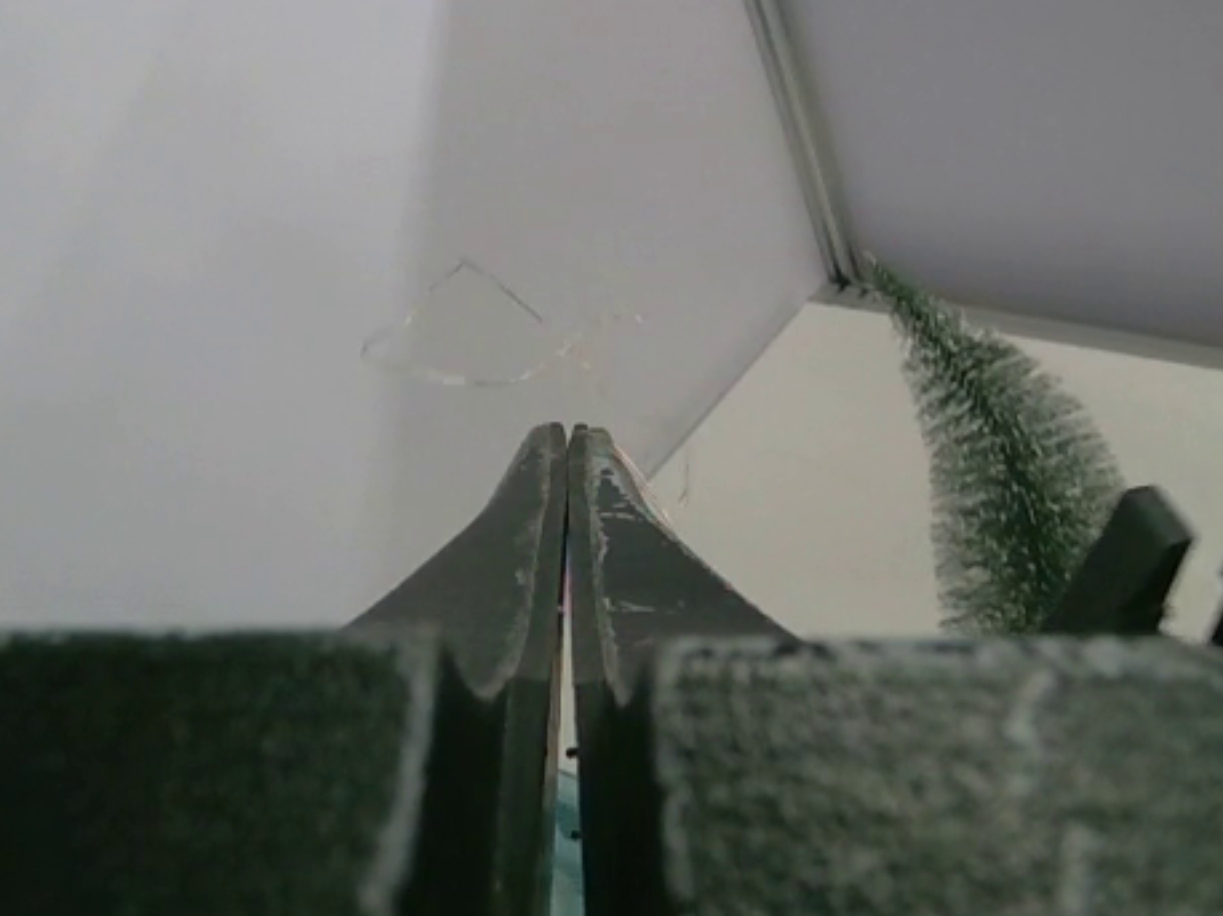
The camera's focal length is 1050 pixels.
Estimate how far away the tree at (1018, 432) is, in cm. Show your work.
True size ≈ 7.6 cm
Edge pixels: (927, 453), (1086, 417)
Size in pixels = sqrt((1086 - 927)^2 + (453 - 417)^2) = 163 px
Depth = focal length * true size / size in pixels = 1050 * 7.6 / 163 = 49.0 cm
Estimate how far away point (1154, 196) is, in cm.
92.4
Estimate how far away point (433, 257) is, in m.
0.847
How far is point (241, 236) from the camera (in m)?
0.732
